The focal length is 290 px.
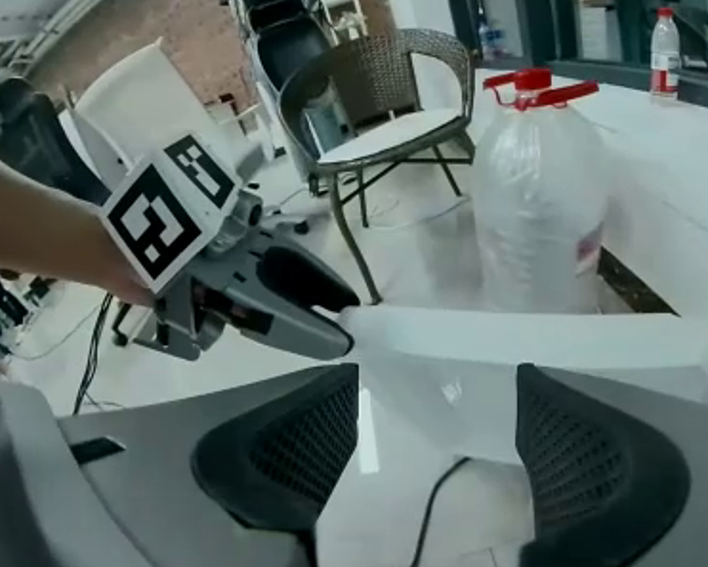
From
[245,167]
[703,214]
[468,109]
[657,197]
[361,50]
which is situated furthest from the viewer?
[245,167]

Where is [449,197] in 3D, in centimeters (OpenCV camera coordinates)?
(37.9, -34.6, 109.2)

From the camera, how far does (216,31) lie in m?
2.182

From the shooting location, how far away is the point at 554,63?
0.704 m

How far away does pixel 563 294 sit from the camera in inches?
18.47

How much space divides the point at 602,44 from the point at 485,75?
0.705 m

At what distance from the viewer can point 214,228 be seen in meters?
0.179

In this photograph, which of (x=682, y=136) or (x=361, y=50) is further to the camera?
(x=361, y=50)

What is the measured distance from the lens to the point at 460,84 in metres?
0.597

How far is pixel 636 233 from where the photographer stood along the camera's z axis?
0.377m

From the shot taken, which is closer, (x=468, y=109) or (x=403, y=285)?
(x=468, y=109)

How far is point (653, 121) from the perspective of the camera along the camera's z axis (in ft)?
0.993

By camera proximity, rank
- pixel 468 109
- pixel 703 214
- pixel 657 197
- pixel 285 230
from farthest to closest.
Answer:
pixel 285 230
pixel 468 109
pixel 657 197
pixel 703 214

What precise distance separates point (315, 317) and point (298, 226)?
116.3 centimetres

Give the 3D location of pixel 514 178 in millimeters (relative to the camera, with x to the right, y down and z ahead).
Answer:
(245, -160, 380)

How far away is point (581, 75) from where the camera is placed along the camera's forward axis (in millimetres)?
595

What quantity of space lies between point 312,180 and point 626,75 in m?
1.585

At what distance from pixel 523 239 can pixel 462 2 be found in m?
1.834

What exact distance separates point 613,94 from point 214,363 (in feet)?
4.546

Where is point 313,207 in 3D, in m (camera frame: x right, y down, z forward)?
(-0.224, -0.397, 1.547)

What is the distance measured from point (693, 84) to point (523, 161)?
519 mm

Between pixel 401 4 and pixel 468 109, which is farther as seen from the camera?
pixel 401 4

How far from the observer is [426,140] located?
0.547 metres
